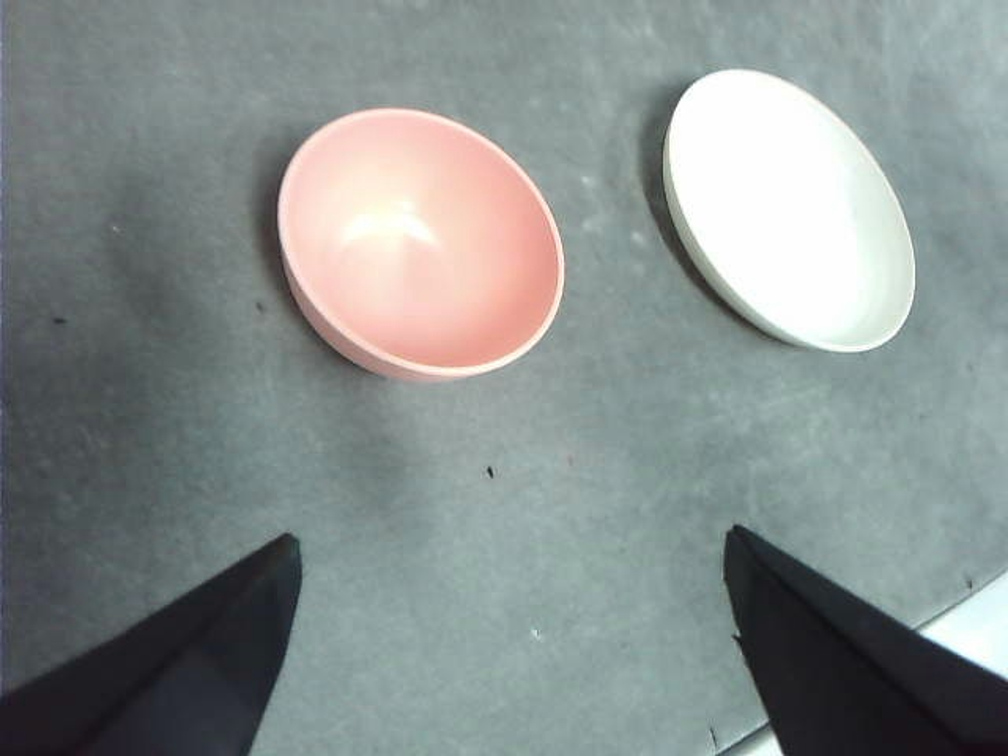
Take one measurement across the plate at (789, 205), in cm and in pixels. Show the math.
True size ≈ 20.0 cm
Edges: (690, 86), (883, 343)
Size in the image = √((883 - 690)² + (343 - 86)²) = 321 px
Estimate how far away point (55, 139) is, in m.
0.295
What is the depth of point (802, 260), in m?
0.479
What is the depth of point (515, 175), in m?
0.327
